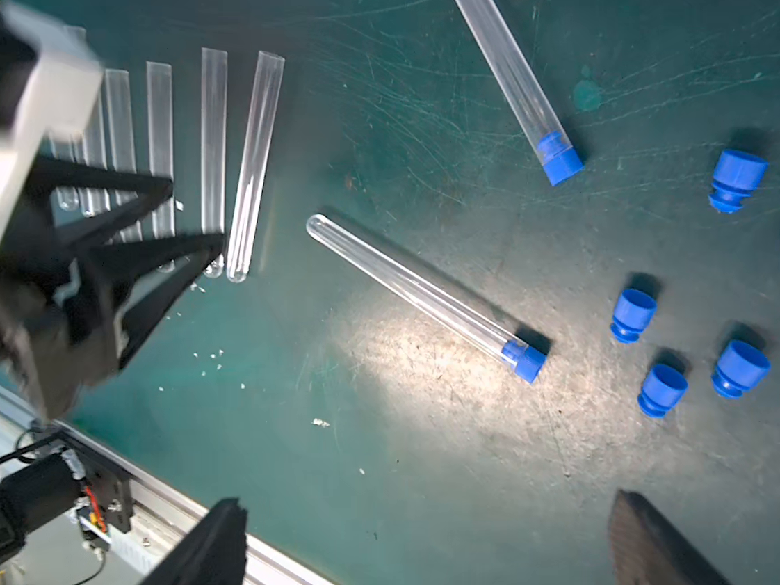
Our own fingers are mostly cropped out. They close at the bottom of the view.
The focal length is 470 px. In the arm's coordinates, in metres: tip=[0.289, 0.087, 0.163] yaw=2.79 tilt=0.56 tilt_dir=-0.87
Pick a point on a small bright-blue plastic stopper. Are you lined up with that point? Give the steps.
Small bright-blue plastic stopper: pixel (633, 311)
Spot straight below the gripper: (574, 316)
Error right in the image: about 0.027 m
Error up in the image: about 0.010 m
Image right, in the arm's axes = (cos(yaw), sin(yaw)) = (cos(2.79), sin(2.79)) = (-0.939, 0.344)
Image up, in the arm's axes = (-sin(yaw), cos(yaw)) = (-0.344, -0.939)
Move = error right * image right + error up * image up = 0.027 * (-0.939, 0.344) + 0.010 * (-0.344, -0.939) = (-0.029, 0.000) m
Target = tip + move = (0.289, 0.087) + (-0.029, 0.000) = (0.260, 0.087) m
Length of the move = sqrt((-0.029)^2 + 0.000^2) = 0.029 m
Lined up (within 0.02 m)? 0.029 >= 0.02, so no
